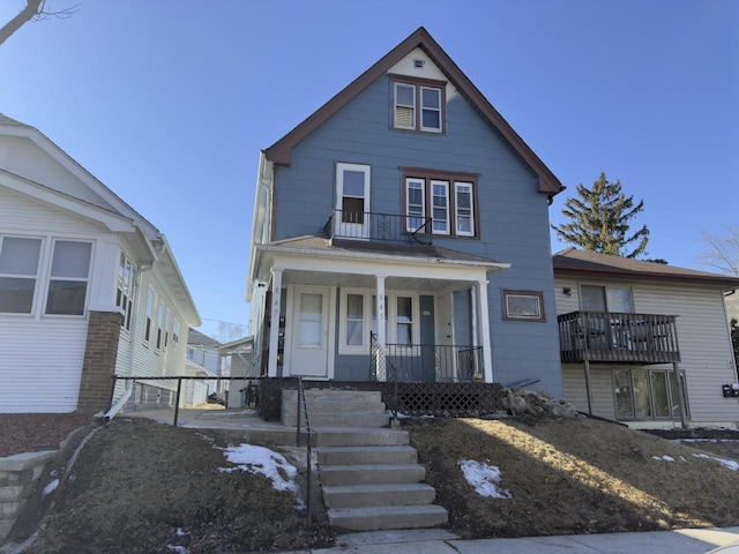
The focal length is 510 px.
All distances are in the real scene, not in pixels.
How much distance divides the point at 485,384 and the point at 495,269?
2.65 m

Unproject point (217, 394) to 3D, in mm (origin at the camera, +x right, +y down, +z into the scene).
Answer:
(-9270, 7155, 31266)

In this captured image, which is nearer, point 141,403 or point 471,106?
point 141,403

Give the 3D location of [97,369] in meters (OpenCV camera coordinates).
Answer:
(-4.23, 1.45, 7.96)

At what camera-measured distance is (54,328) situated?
26.5 feet

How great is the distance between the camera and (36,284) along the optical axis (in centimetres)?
820

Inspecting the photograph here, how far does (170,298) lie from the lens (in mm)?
17031

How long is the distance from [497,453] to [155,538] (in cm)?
475

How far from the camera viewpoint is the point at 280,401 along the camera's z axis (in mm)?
8812

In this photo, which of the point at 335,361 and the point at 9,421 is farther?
the point at 335,361

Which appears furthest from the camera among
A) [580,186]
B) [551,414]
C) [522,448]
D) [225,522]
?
[580,186]

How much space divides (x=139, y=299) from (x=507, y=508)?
8404mm

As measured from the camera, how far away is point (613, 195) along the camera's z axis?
35844 millimetres

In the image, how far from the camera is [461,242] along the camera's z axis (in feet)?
41.4

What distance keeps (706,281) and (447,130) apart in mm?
9432

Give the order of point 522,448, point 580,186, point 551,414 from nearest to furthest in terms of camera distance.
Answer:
point 522,448 → point 551,414 → point 580,186

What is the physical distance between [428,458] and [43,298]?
6.49m

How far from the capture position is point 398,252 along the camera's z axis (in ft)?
36.1

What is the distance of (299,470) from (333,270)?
4835mm

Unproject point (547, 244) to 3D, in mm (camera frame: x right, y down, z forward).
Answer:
(4599, -848, 13203)

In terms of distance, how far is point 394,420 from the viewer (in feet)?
27.3

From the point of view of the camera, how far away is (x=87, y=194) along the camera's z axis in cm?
1000

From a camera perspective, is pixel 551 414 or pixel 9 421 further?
pixel 551 414
